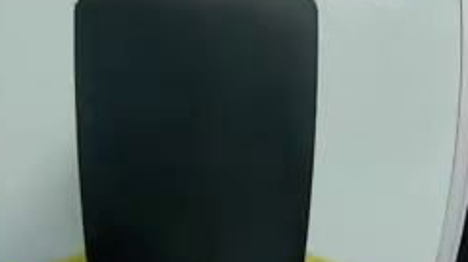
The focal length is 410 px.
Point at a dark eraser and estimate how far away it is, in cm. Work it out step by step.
Pixel: (197, 182)
Edge pixels: (81, 204), (309, 204)
Apparent span = 309 - 81 = 228 px
Actual span ≈ 4.9 cm
Depth = focal length · actual span / apparent span = 410 · 4.9 / 228 = 8.8 cm
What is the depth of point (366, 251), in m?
0.218
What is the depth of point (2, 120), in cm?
22.8
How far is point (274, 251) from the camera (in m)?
0.085
